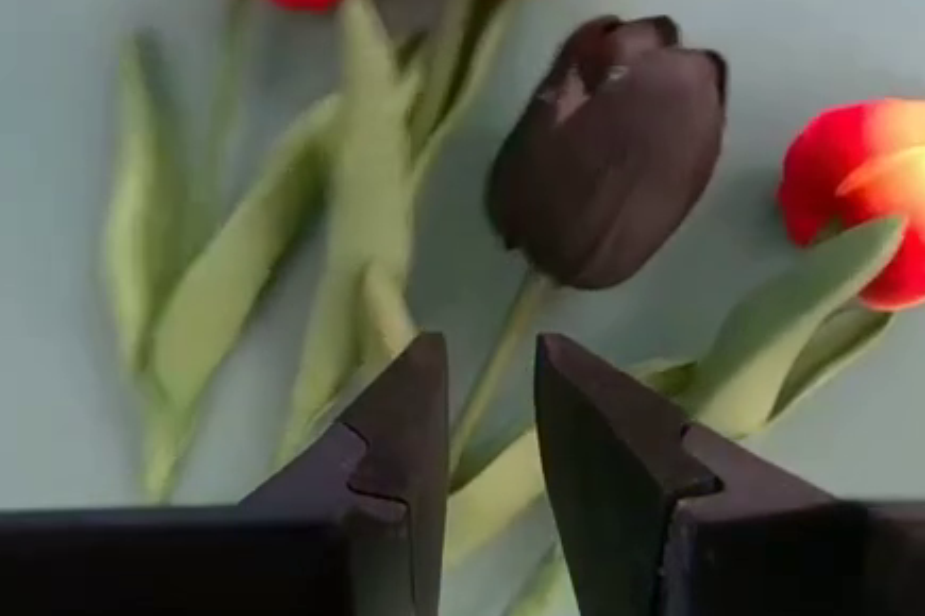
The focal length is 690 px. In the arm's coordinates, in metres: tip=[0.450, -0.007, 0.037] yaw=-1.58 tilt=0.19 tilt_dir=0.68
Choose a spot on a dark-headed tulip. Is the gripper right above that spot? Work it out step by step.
Dark-headed tulip: pixel (609, 149)
Going straight down, the gripper lands at: (510, 296)
Gap right in the image ≈ 0.015 m
Gap up in the image ≈ 0.032 m
Image right, in the arm's axes = (cos(yaw), sin(yaw)) = (cos(-1.58), sin(-1.58)) = (-0.009, -1.000)
Image up, in the arm's axes = (-sin(yaw), cos(yaw)) = (1.000, -0.009)
Move = gap right × image right + gap up × image up = 0.015 × (-0.009, -1.000) + 0.032 × (1.000, -0.009) = (0.032, -0.015) m
New position = tip + move = (0.450, -0.007) + (0.032, -0.015) = (0.482, -0.022) m
Length of the move = √(0.032² + (-0.015)²) = 0.035 m
Lined up (within 0.02 m)? 0.035 ≥ 0.02, so no
